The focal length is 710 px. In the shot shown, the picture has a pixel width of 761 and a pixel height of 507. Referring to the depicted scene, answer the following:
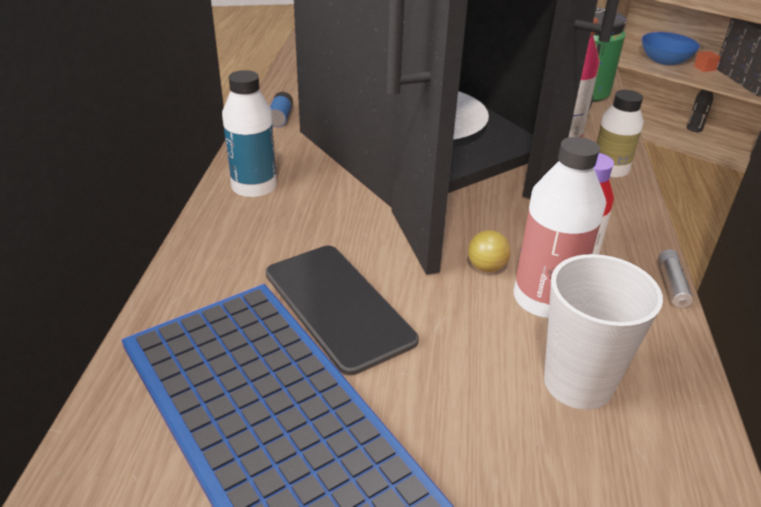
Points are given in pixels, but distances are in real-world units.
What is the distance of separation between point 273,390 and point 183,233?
24.9 cm

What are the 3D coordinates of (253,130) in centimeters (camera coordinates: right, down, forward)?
(-13.0, -12.5, 72.1)

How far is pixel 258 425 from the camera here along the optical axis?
1.660ft

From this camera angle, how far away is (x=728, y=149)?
219.3cm

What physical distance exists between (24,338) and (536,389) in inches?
22.45

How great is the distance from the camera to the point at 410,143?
65.0 cm

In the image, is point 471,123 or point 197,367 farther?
point 471,123

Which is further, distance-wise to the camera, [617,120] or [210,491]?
[617,120]

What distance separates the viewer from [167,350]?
566 mm

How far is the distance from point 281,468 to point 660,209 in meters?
0.51

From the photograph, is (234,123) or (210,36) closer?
(234,123)

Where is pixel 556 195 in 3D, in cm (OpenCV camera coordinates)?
(14.0, -4.6, 56.5)

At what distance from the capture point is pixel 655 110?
2384mm

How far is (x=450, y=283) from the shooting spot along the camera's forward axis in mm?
663

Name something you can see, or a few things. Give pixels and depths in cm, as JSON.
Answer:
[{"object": "phone", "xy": [342, 310], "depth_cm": 61.7}]

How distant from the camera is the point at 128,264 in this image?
1.04 metres

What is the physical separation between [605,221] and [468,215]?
0.15 meters

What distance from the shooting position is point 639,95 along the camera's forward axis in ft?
2.57
